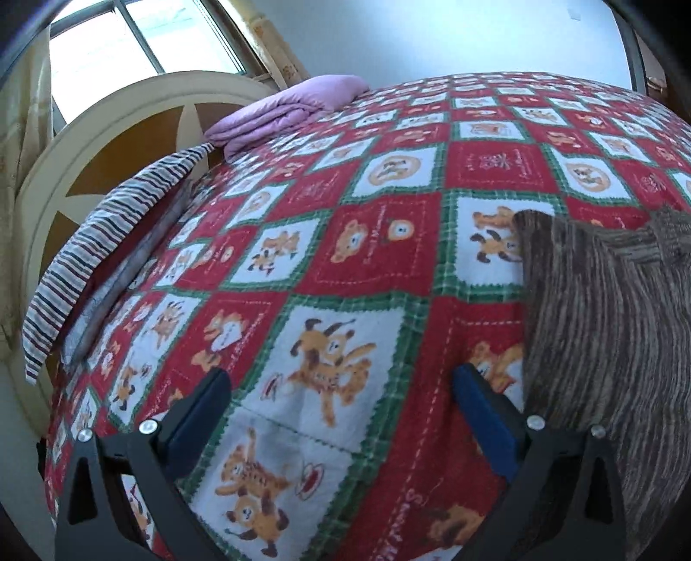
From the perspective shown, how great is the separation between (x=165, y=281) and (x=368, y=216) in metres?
0.286

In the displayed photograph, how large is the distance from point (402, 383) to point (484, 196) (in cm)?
14.1

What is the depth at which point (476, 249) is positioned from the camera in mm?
134

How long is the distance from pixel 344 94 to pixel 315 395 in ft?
2.998

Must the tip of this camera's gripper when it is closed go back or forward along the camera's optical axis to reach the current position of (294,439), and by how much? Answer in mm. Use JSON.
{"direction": "back", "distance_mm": 25}

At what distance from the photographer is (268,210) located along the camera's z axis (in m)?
0.291

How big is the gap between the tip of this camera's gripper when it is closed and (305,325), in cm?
3.2

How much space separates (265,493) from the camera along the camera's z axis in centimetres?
9.0

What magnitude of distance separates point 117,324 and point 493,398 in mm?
439

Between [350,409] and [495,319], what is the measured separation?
0.077 meters

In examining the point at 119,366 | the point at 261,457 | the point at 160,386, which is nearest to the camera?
the point at 261,457

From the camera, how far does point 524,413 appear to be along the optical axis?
0.238 ft

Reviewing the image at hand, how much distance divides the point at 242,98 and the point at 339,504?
1.380 m

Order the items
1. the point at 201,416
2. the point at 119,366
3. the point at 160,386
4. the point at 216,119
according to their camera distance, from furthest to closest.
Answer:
the point at 216,119 → the point at 119,366 → the point at 160,386 → the point at 201,416

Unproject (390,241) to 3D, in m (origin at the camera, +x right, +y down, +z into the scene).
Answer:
(0.035, -0.035, 0.169)

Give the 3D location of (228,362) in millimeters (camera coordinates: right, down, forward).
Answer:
(-70, 45, 157)

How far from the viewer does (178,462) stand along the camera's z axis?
0.186ft

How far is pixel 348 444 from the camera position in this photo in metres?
0.095

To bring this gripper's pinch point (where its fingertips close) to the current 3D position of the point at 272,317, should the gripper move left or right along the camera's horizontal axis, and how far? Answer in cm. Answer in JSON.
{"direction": "left", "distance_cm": 4.2}

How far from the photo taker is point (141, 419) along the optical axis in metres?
0.149

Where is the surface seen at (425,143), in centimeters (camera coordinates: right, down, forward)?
(9.4, -16.1, 23.9)

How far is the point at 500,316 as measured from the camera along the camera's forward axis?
4.11 inches

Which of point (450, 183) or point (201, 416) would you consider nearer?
point (201, 416)

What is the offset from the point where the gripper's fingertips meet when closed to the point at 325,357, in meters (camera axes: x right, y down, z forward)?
(-0.006, -0.003, 0.000)

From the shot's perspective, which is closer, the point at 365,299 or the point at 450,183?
the point at 365,299

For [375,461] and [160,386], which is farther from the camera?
[160,386]

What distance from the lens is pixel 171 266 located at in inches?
13.24
